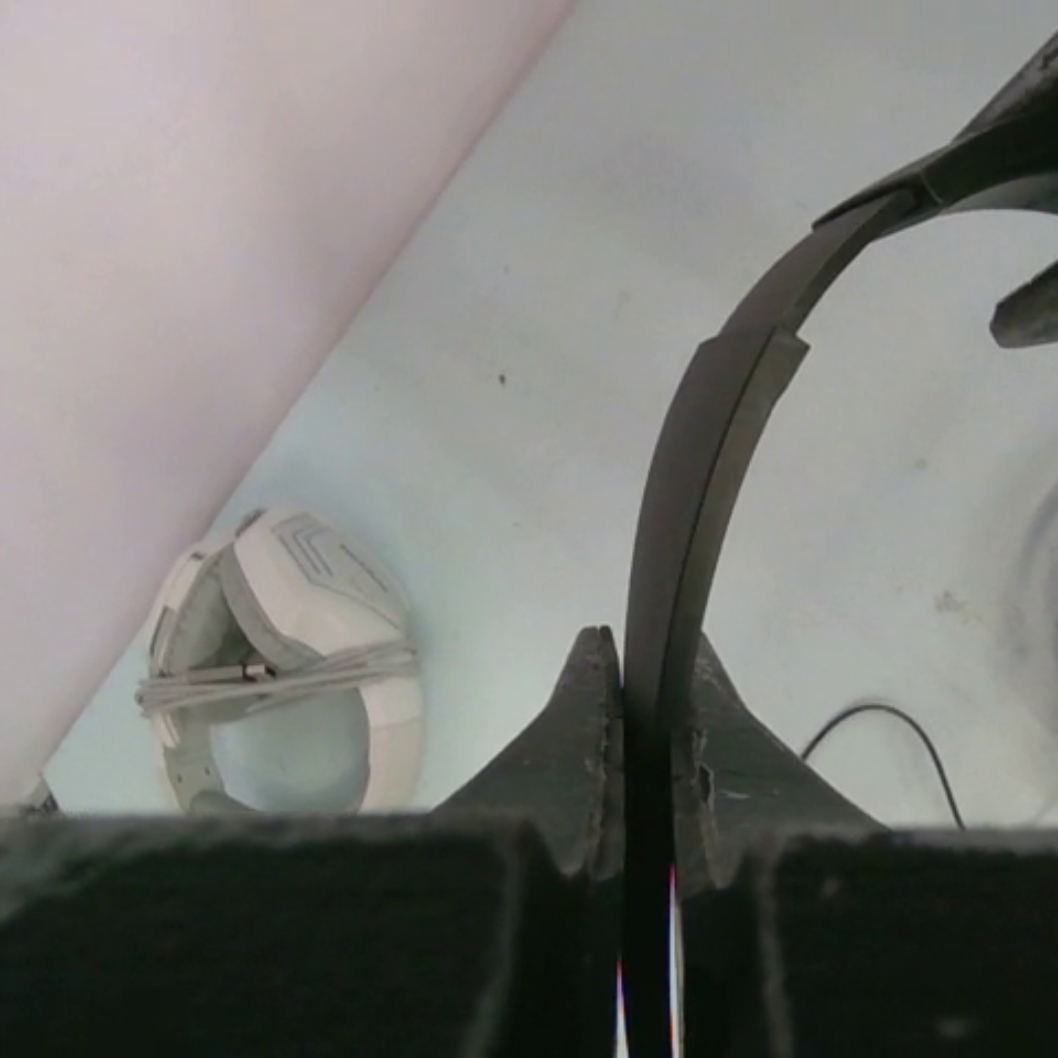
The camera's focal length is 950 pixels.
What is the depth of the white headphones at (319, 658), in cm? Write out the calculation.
Real size ≈ 15.1 cm
Endpoints: (150, 662), (414, 657)
Size in the image = √((414 - 150)² + (662 - 657)²) = 264 px
Depth = focal length × real size / size in the image = 950 × 15.1 / 264 = 54.3 cm
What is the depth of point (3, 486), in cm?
55.7
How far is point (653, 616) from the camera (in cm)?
10.8
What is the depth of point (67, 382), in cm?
54.7
